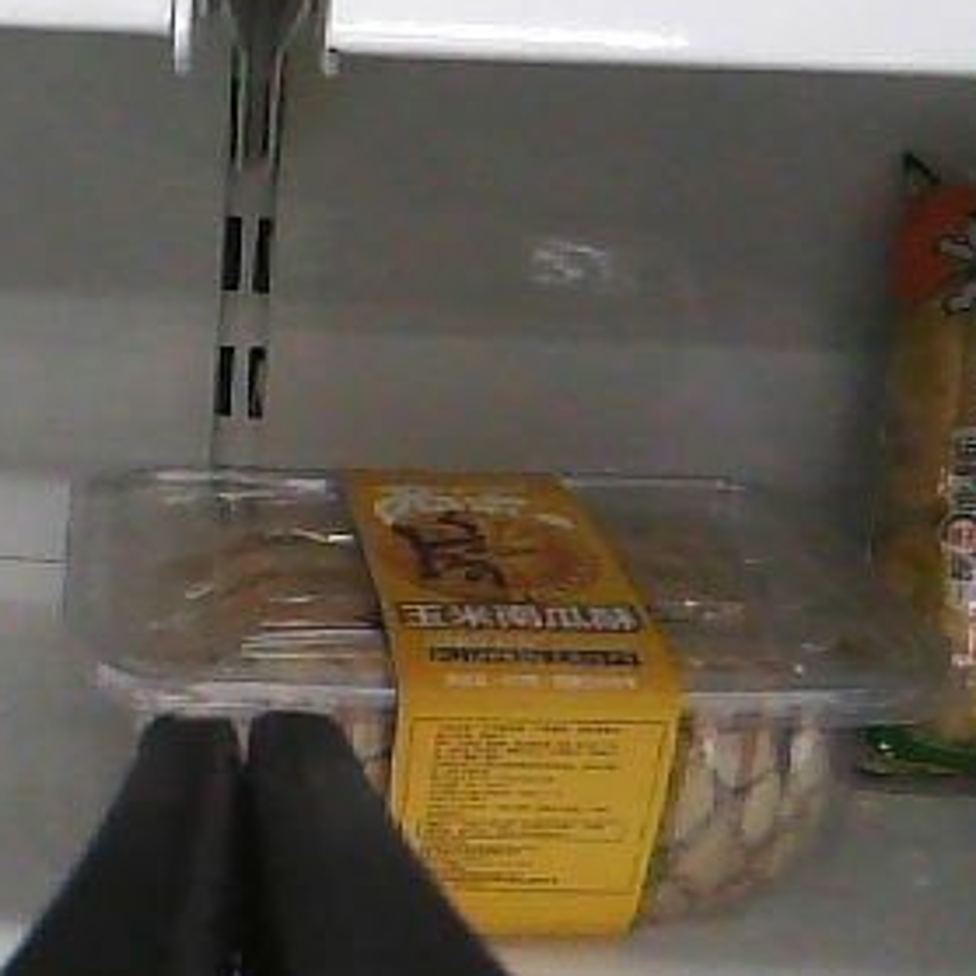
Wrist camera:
From where this photo was taken, how far away is the yellow label?
Along the camera's viewing axis, the yellow label is 17.2 in out.
How long is the yellow label?
Taking its longest dimension, the yellow label measures about 5.7 in.
How far should the jaws open to grab the yellow label?
Side to side, the width of the yellow label is about 2.8 in.
